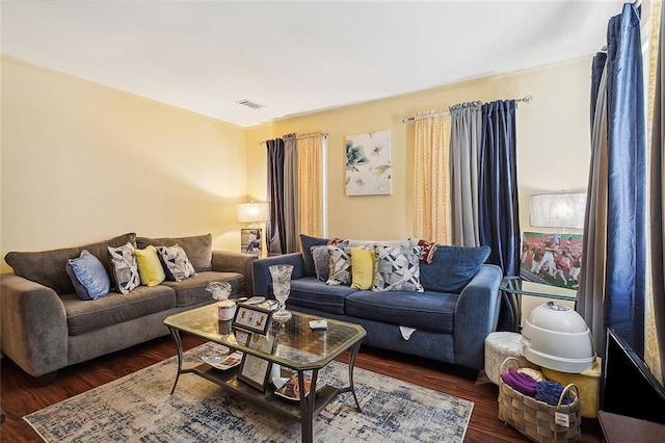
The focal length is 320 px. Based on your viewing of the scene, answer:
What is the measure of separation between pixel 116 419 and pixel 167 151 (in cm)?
283

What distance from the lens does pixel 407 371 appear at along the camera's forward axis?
7.52 ft

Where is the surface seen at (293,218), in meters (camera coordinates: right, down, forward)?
(-0.51, -0.03, 4.17)

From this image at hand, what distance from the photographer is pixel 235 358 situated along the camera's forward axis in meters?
2.09

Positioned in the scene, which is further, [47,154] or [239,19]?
[47,154]

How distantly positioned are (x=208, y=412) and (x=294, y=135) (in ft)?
10.6

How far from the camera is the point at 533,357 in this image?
5.67 feet

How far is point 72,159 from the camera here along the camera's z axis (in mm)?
2947

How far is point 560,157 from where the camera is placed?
8.92ft

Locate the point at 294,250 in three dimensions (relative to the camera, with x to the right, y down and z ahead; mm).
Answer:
(-499, 376, 4195)

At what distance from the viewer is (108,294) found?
2.61 metres

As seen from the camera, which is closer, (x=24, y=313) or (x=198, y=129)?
(x=24, y=313)

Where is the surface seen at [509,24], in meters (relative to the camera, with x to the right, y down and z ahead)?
(1.20, -1.34, 2.17)

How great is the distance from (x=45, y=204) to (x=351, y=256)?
2.72 m

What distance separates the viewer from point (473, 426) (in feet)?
5.57

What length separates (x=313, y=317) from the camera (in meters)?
2.08

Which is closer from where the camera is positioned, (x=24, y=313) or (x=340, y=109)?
(x=24, y=313)

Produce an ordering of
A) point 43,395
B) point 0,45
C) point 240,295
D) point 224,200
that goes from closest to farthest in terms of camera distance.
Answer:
1. point 43,395
2. point 0,45
3. point 240,295
4. point 224,200

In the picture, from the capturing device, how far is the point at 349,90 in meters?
3.33

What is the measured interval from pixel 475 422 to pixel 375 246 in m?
1.55

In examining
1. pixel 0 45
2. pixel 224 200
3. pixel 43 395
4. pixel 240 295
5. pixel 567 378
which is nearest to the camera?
pixel 567 378

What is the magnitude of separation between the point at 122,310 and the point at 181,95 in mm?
2216

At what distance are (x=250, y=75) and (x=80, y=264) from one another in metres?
2.12
